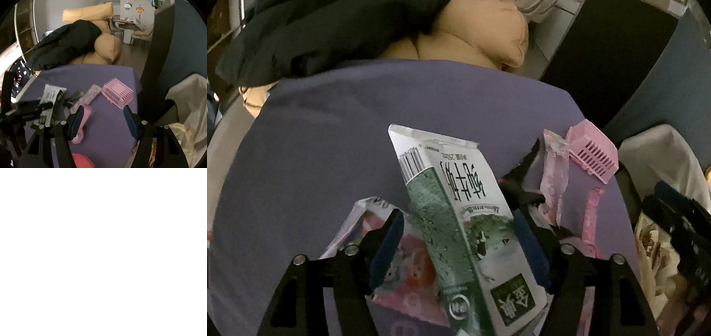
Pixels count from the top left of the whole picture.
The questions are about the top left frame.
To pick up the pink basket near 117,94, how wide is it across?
0.086 meters
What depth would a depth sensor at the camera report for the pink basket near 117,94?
0.199 meters
